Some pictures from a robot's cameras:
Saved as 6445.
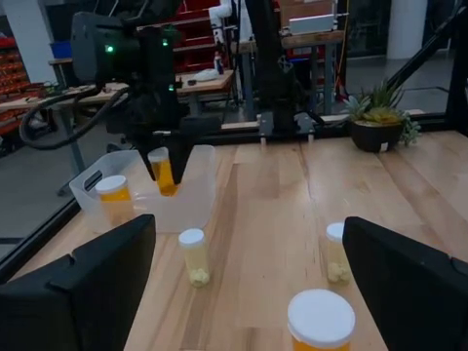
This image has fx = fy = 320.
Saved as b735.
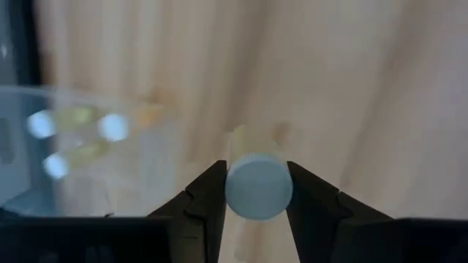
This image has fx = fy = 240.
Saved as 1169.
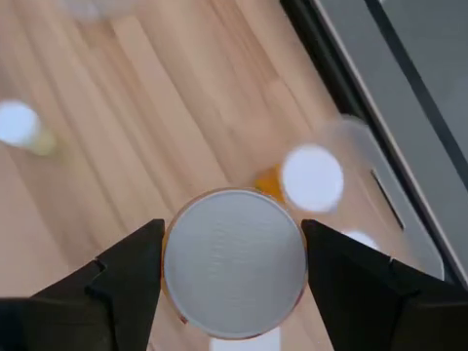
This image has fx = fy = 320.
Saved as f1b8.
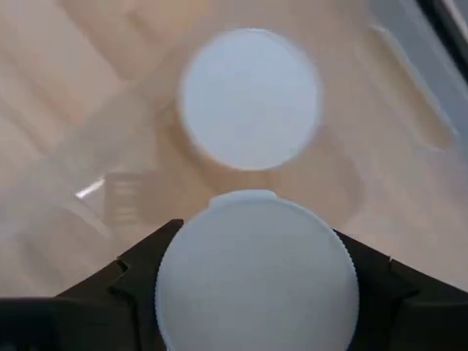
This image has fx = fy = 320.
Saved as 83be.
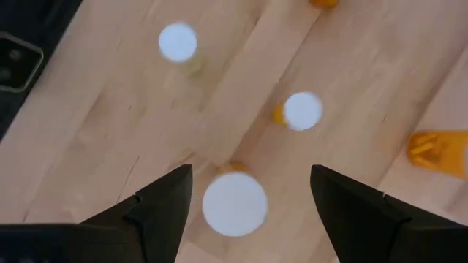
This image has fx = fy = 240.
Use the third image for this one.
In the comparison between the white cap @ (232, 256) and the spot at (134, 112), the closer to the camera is the white cap @ (232, 256).
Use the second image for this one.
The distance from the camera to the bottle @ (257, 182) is 3.4 in.
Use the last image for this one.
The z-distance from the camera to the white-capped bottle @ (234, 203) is 6.3 in.
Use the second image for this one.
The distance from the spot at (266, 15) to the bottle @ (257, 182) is 7.3 in.
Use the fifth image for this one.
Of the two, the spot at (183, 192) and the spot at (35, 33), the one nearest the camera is the spot at (183, 192).
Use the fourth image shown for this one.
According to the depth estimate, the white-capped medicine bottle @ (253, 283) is 2.9 in from the camera.
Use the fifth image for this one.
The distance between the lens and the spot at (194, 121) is 8.8 in.
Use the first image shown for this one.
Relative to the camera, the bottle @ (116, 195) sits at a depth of 17.6 in.
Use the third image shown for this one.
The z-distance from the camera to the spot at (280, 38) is 12.2 in.
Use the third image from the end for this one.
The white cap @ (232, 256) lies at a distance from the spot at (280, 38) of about 10.5 in.
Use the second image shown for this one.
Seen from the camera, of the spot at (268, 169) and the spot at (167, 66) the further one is the spot at (167, 66).
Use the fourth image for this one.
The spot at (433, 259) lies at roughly 8.1 in from the camera.
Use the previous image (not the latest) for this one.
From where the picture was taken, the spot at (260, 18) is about 6.9 in away.
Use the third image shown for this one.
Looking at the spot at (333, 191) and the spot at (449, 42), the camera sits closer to the spot at (333, 191).
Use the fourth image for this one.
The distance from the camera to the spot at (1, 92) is 6.1 in.
